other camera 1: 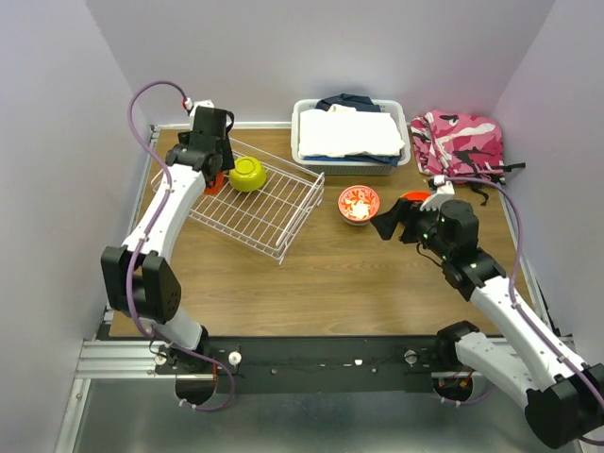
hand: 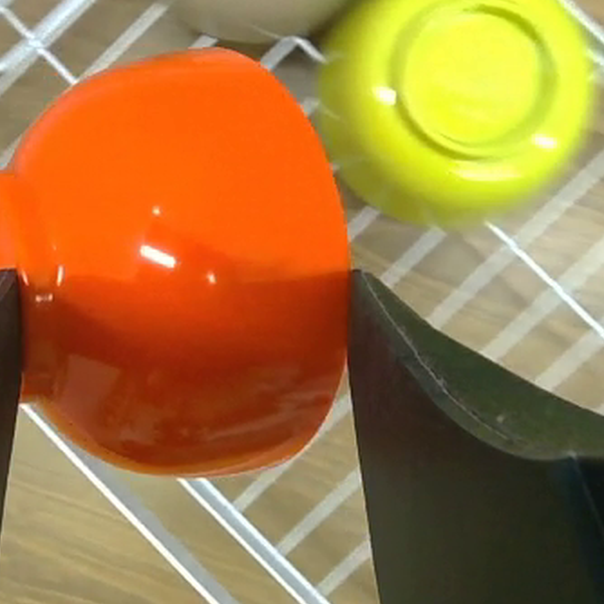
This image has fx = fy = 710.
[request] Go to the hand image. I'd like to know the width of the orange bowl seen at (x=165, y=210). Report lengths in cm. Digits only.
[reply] 6.5
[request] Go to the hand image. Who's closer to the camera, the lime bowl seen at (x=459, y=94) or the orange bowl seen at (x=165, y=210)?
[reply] orange bowl
